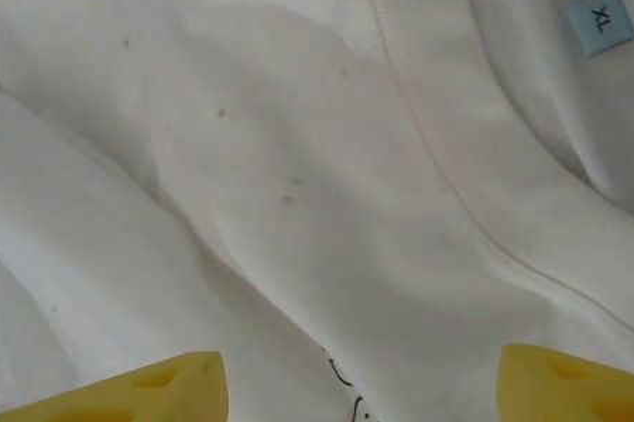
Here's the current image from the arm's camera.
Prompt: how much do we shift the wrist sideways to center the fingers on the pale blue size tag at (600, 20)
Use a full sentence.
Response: Measured left/right from the fingertips, the pale blue size tag at (600, 20) sits 5.5 centimeters to the right.

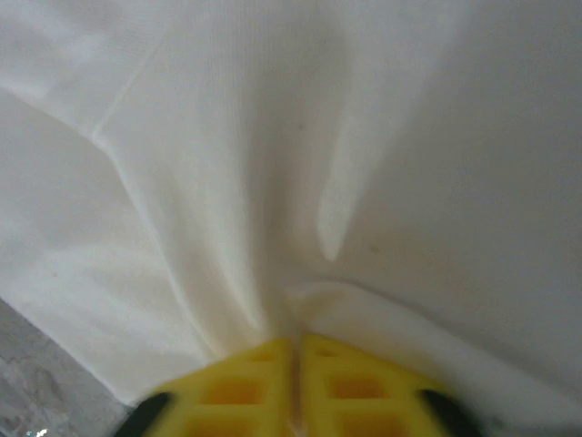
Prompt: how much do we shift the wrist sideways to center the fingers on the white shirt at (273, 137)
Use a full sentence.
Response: Measured left/right from the fingertips, the white shirt at (273, 137) sits 0.6 centimeters to the left.

